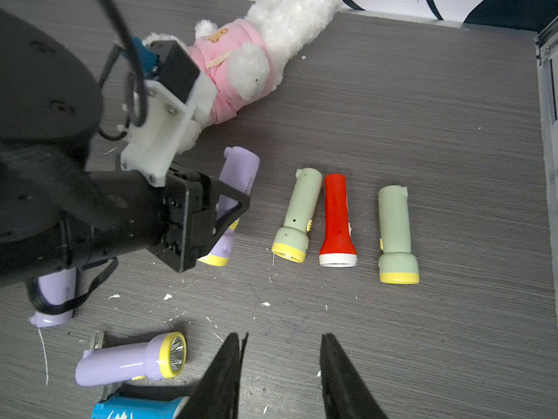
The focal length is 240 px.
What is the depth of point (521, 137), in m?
0.364
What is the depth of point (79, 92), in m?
0.098
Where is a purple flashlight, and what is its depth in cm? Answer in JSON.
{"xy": [153, 359], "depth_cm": 27.0}
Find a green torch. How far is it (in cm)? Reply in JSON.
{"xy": [398, 263], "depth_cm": 28.7}
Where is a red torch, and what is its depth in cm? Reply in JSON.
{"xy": [337, 253], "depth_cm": 28.7}
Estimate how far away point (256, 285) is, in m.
0.326
